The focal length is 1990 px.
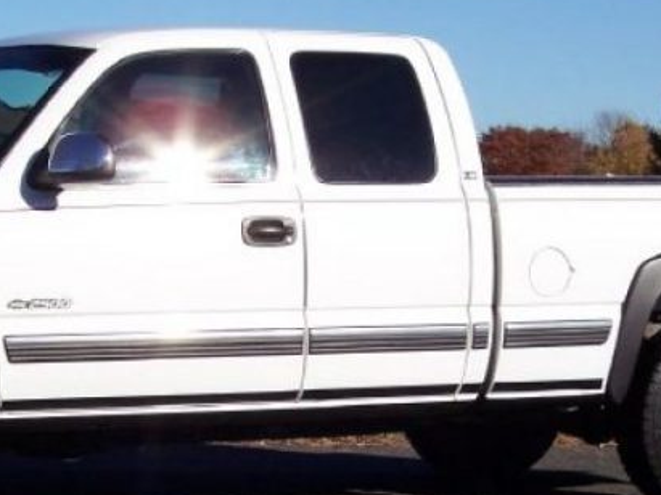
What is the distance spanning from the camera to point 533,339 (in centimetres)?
872

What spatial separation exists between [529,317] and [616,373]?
1.85ft

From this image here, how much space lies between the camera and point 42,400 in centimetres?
787

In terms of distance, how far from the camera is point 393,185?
8.52 meters

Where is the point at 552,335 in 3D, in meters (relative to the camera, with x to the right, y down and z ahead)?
(0.97, 0.38, 8.76)

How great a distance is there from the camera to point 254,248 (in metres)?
8.14

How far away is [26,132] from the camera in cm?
798

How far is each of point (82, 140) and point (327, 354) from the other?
138 cm

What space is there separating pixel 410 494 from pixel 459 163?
183 centimetres

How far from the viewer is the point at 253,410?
826cm

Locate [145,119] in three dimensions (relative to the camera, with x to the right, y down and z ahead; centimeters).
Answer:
(-76, -52, 820)

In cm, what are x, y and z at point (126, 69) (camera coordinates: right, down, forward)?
(-84, -73, 825)

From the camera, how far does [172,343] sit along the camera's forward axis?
7.99 metres

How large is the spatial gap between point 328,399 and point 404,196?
3.02ft

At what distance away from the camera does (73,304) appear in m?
7.84

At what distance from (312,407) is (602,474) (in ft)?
9.34

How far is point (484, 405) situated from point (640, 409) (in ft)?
2.58

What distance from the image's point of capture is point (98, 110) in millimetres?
8152
